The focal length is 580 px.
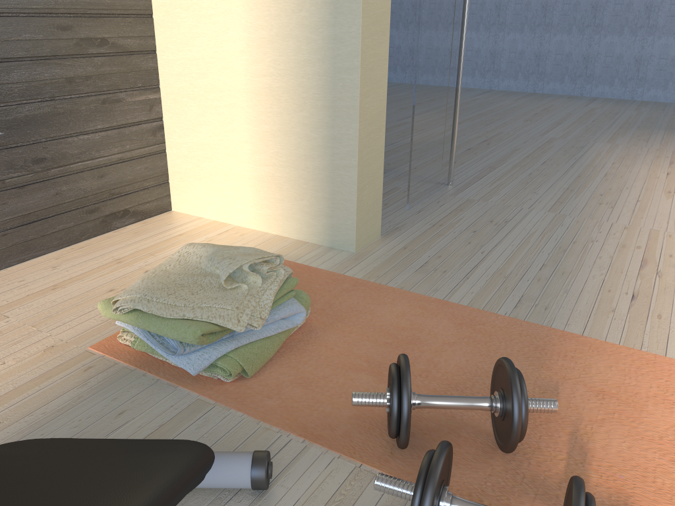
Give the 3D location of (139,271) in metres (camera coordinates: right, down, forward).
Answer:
(-0.63, 0.06, 1.87)

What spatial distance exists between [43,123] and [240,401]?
1.23 meters

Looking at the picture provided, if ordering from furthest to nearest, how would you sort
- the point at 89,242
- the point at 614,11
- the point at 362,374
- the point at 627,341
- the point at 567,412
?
1. the point at 614,11
2. the point at 89,242
3. the point at 627,341
4. the point at 362,374
5. the point at 567,412

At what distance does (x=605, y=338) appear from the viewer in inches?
59.9

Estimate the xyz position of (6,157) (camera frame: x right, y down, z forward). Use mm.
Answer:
(-1022, -294, 1806)

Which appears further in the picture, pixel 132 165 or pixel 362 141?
pixel 132 165

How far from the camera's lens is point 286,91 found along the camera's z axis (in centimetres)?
198

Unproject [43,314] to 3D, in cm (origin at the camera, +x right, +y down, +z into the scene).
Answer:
(-80, 17, 160)

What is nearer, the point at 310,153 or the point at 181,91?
the point at 310,153

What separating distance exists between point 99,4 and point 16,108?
1.53 feet

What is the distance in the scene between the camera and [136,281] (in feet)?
4.75

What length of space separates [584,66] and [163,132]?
17.5 feet

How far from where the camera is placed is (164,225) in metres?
2.28

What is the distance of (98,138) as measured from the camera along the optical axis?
6.81 ft

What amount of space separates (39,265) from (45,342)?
53cm

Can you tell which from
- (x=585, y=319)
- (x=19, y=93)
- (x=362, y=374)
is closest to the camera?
(x=362, y=374)

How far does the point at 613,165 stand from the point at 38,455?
10.9 feet

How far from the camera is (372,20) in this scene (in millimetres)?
1817

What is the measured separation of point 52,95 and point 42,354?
92cm

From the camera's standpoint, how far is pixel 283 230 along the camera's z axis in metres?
2.18

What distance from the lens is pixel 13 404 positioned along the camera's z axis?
123 centimetres

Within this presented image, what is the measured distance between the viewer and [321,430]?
1164 mm

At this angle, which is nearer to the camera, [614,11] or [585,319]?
[585,319]
